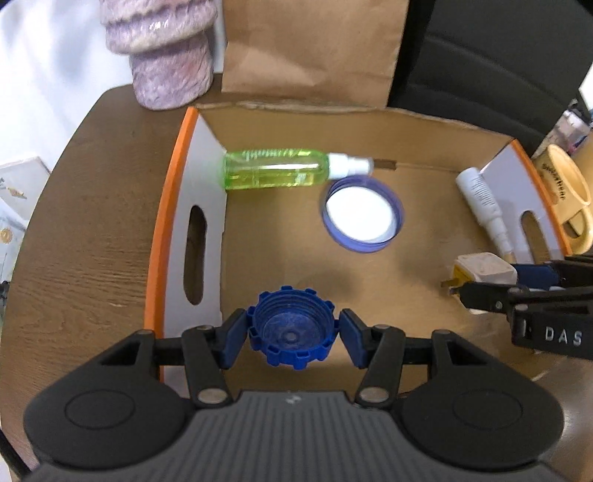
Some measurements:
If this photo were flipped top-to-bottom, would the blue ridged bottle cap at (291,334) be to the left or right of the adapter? left
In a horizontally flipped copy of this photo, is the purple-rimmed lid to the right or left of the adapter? right
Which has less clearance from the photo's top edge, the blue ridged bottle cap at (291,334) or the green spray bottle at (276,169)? the green spray bottle
